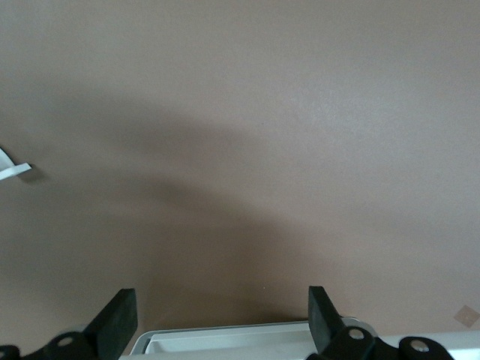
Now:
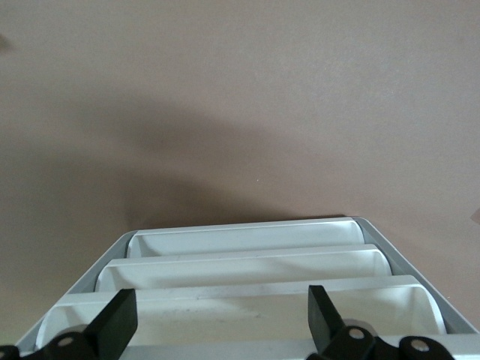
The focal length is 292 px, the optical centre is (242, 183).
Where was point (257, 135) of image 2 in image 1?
[263, 250]
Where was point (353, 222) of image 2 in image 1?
hidden
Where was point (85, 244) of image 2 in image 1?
hidden
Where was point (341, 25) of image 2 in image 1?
[337, 163]
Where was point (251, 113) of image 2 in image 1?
[258, 232]
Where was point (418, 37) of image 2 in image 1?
[401, 174]
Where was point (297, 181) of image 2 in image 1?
[298, 289]
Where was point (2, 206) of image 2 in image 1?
[22, 310]
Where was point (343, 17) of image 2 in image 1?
[339, 157]
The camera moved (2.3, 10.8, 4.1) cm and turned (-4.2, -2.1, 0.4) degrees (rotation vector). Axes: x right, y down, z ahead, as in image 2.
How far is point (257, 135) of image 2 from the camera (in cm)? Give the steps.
Match in image 1: (263, 250)
Lens distortion: small
Corrected for the turn = (263, 250) rotated by (4.2, 2.1, -0.4) degrees = (274, 228)
Shift in y = 228 − 135 = 93 px
Pixels from centre = 228 − 183 = 45 px
Depth = (focal length × move down − pixels from centre × move ahead) ÷ shift = (292 × 10.8 − 45 × 4.1) ÷ 93 = (3153.6 − 184.5) ÷ 93 = 2969.1 ÷ 93 = 31.9 cm
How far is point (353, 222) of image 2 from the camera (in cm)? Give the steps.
Match in image 1: hidden, so can't triangulate
Estimated depth ≈ 32.0 cm
